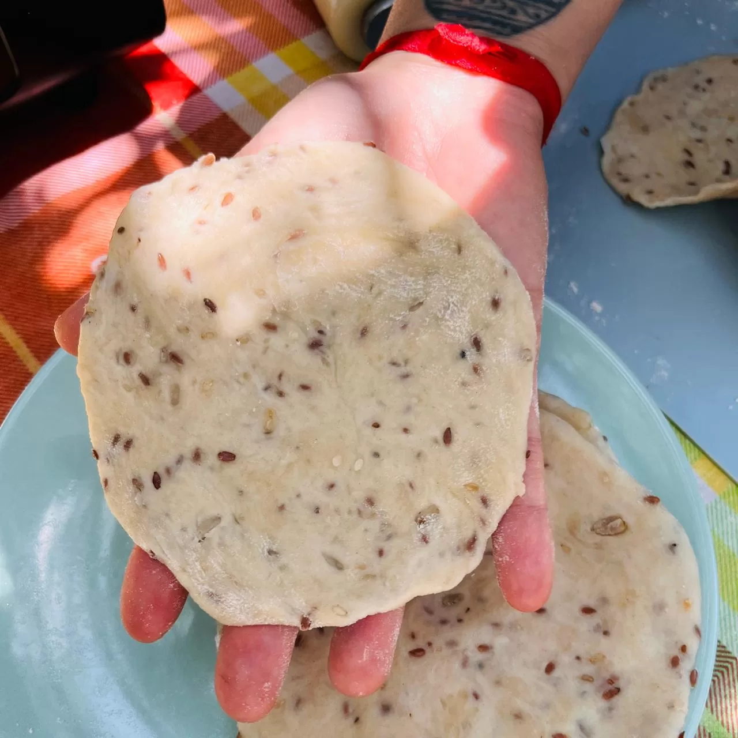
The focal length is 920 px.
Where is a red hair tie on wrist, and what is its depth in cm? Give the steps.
Location: (482, 61)
Edge pixels: (399, 33), (560, 92)
Span in pixels = √((560 − 399)² + (92 − 33)²) = 171 px
Actual span ≈ 5.2 cm
Distance from the camera = focal length × actual span ÷ span in pixels = 920 × 5.2 ÷ 171 = 28.0 cm
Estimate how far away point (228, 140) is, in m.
0.331
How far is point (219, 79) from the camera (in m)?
0.343
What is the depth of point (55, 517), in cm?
25.3
